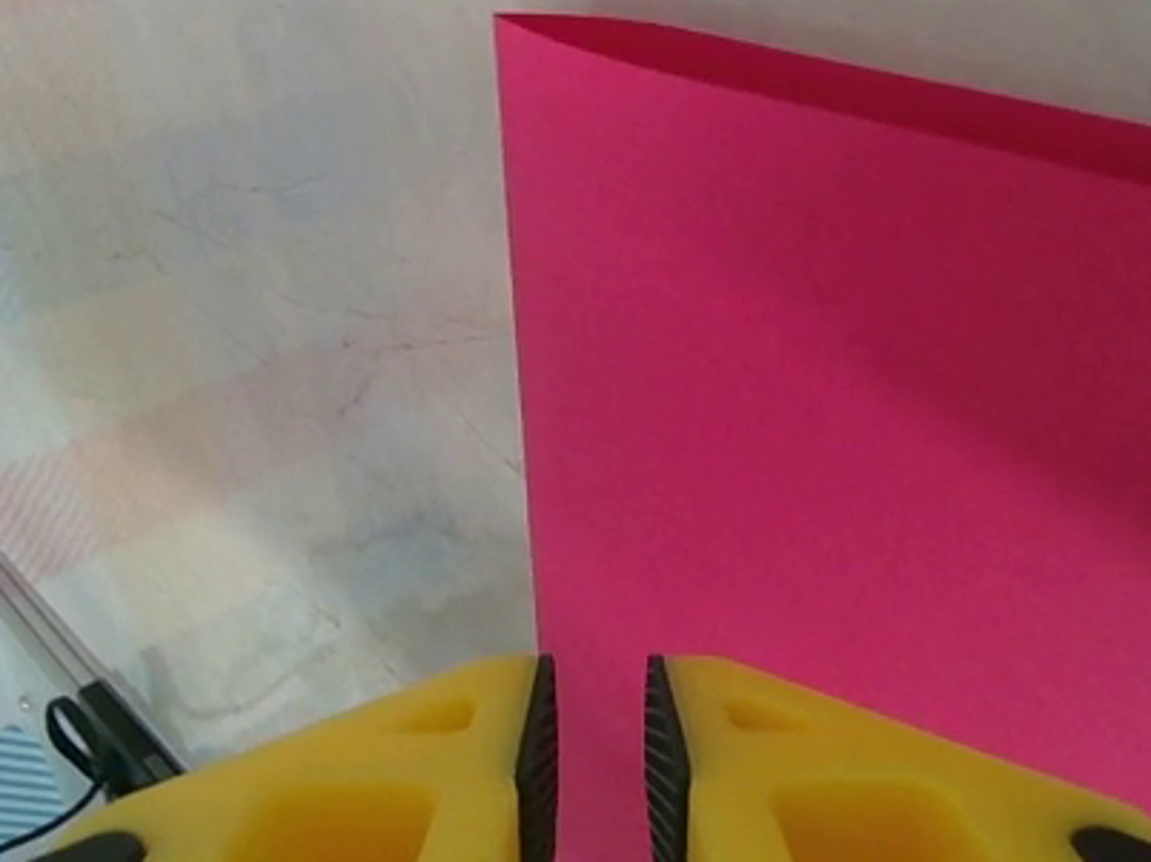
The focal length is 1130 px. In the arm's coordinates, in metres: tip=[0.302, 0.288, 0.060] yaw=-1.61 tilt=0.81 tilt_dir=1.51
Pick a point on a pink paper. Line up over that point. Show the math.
Pink paper: at (929, 390)
Where the gripper would land: (901, 486)
Offset right in the image ≈ 0.002 m
Offset up in the image ≈ 0.013 m
Image right, in the arm's axes = (cos(yaw), sin(yaw)) = (cos(-1.61), sin(-1.61)) = (-0.039, -0.999)
Image up, in the arm's axes = (-sin(yaw), cos(yaw)) = (0.999, -0.039)
Move = offset right * image right + offset up * image up = 0.002 * (-0.039, -0.999) + 0.013 * (0.999, -0.039) = (0.013, -0.003) m
Goal = tip + move = (0.302, 0.288) + (0.013, -0.003) = (0.315, 0.285) m
Length of the move = sqrt(0.013^2 + (-0.003)^2) = 0.013 m
Lined up to begin with (within 0.02 m)? 0.013 < 0.02, so yes
